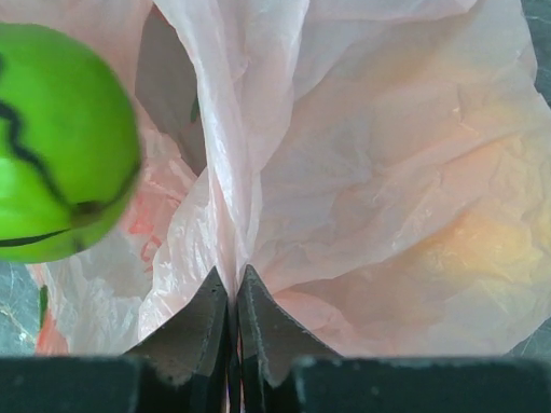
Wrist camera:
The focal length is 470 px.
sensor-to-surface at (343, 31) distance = 218 mm.
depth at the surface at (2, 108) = 121 mm.
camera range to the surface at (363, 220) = 225 mm.
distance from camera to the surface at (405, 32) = 224 mm.
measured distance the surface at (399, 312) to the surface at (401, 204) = 51 mm.
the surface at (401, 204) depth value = 224 mm.
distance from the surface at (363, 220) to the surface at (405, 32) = 89 mm.
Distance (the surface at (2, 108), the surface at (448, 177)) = 184 mm.
